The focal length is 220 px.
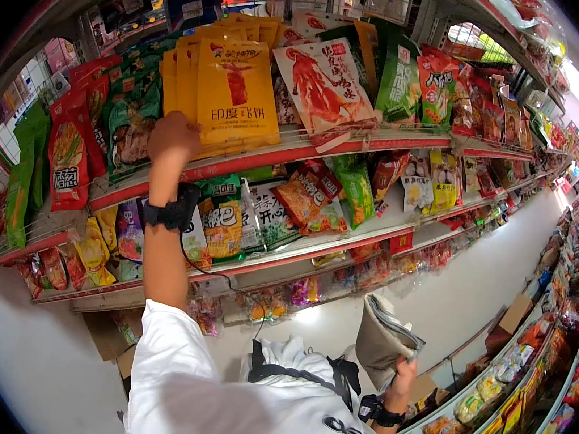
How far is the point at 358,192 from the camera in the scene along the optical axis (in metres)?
0.600

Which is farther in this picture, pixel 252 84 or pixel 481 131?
pixel 481 131

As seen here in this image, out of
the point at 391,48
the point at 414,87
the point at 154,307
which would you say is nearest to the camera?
the point at 154,307

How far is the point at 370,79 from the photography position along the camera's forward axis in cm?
42.2

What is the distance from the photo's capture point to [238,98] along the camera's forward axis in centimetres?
34.2

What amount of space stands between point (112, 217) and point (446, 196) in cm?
108.6

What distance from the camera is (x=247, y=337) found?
119.1cm

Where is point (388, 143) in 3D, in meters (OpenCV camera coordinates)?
(0.212, -0.159, 0.429)

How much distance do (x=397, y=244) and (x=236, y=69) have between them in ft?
3.011

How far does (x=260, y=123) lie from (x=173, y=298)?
1.015 ft

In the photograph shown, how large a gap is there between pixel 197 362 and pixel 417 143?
58.7cm

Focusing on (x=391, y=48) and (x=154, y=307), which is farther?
(x=391, y=48)

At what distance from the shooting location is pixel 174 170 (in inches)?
9.48

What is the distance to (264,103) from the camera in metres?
0.362

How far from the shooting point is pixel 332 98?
0.365 m

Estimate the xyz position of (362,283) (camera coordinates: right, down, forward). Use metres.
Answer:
(0.423, 0.380, 1.200)

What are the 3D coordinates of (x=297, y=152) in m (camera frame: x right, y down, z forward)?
(0.015, -0.114, 0.385)

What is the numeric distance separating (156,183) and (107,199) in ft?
0.619

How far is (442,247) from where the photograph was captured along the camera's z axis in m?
1.320

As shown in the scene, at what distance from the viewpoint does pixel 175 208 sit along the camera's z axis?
0.259 meters

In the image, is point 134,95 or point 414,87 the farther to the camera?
point 414,87

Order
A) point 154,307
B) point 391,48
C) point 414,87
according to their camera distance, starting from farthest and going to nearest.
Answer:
point 414,87 > point 391,48 > point 154,307

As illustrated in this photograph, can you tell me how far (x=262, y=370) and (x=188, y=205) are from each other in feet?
1.191
